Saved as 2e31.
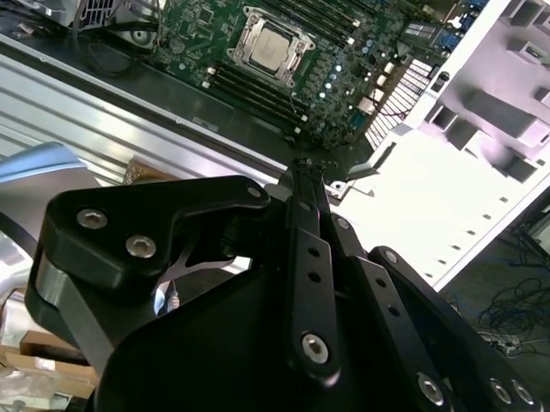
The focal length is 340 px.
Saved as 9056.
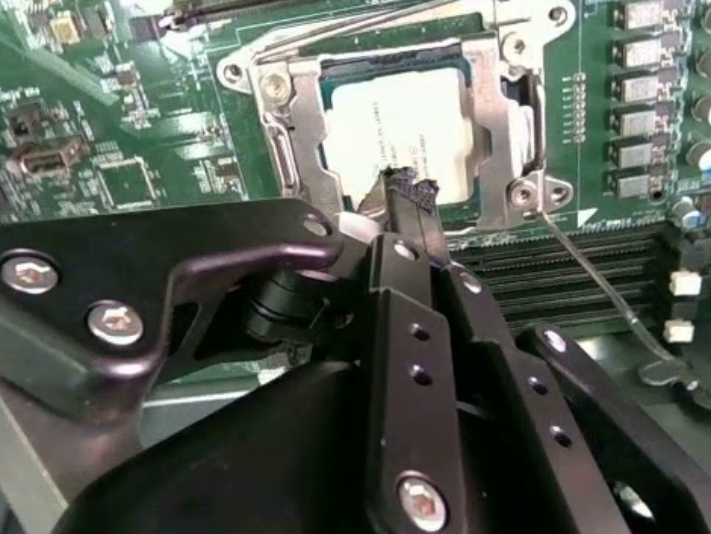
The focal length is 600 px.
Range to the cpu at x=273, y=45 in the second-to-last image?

441 mm

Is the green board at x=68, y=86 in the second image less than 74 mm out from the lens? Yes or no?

no

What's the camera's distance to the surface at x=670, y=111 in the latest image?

177 mm

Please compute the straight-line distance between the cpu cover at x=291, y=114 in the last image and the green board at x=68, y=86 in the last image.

68 mm

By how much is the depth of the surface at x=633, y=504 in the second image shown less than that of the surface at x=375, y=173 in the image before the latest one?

285 mm

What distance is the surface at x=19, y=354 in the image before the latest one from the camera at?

898 mm

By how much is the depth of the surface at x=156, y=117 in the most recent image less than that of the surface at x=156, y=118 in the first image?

168 mm

